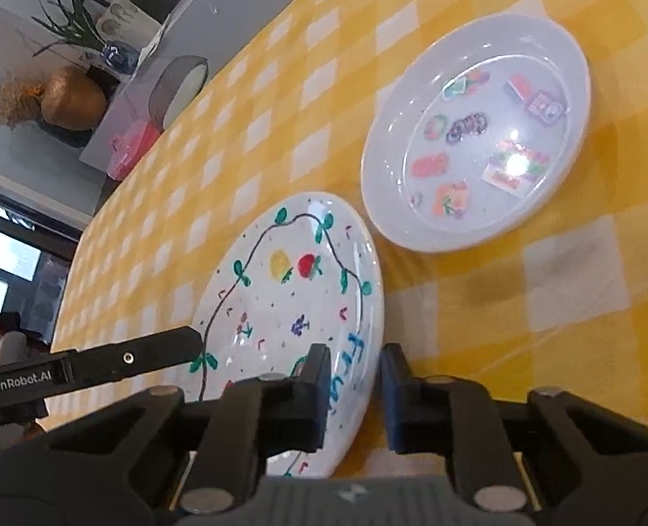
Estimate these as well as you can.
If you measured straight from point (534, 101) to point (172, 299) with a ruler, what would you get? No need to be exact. ~28 centimeters
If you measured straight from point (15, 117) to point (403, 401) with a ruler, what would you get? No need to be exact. ~278 centimeters
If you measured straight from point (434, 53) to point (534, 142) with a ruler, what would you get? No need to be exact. ~7 centimeters
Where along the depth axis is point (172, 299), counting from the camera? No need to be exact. ~35 centimeters
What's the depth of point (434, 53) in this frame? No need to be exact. ~19 centimeters
